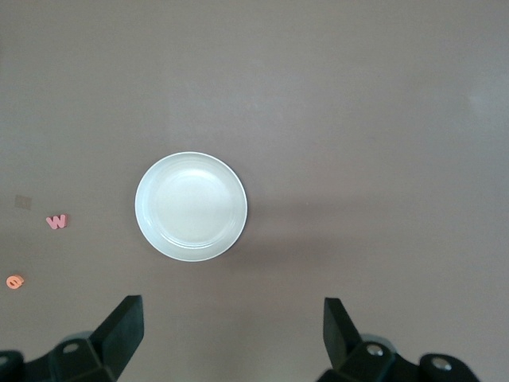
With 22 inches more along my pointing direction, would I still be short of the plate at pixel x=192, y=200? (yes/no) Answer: No
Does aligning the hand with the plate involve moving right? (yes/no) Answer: No
